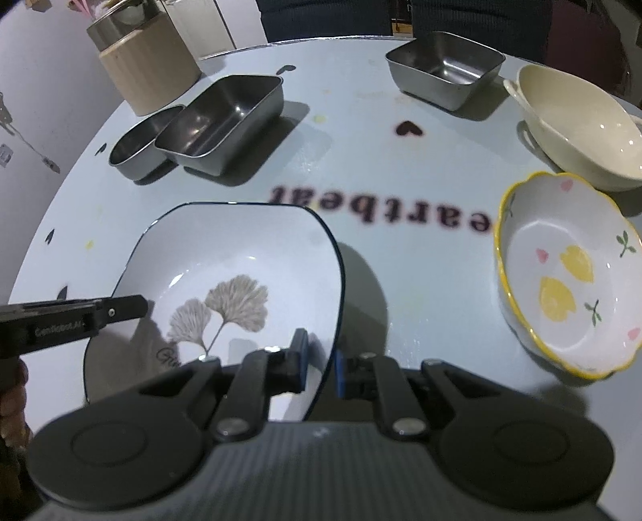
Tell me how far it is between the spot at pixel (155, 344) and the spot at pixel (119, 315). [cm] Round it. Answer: 3 cm.
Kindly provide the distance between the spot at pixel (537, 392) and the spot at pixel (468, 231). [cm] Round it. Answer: 12 cm.
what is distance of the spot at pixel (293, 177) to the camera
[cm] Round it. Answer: 24 cm.
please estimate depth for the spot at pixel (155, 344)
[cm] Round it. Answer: 18 cm.
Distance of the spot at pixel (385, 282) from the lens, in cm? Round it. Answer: 19 cm.
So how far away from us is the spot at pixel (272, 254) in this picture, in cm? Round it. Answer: 18 cm.
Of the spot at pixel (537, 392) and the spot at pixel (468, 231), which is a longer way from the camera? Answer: The spot at pixel (468, 231).
